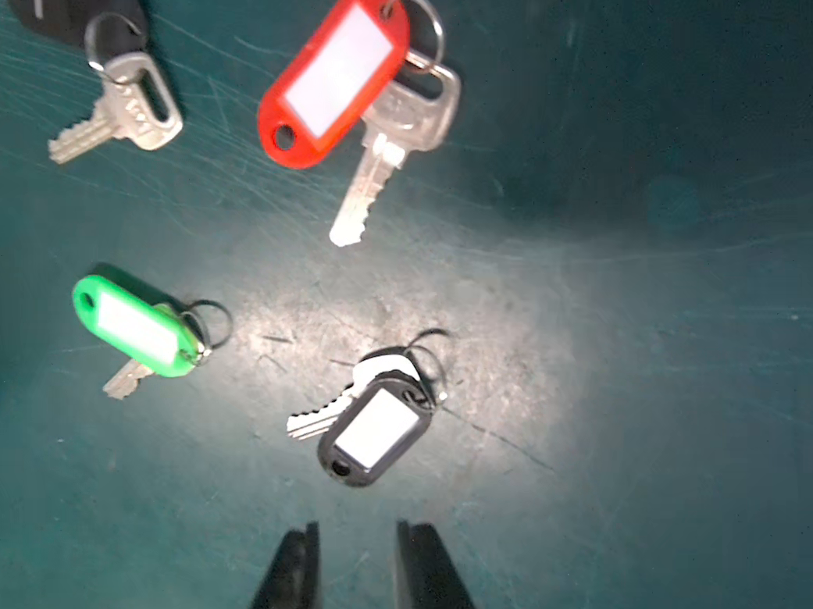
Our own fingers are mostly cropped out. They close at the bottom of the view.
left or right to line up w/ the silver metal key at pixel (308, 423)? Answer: left
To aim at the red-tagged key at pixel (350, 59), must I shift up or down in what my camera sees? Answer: up
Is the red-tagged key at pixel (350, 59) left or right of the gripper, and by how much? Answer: 5 mm left
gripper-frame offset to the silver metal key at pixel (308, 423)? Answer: 18 mm left, 33 mm down and 74 mm forward
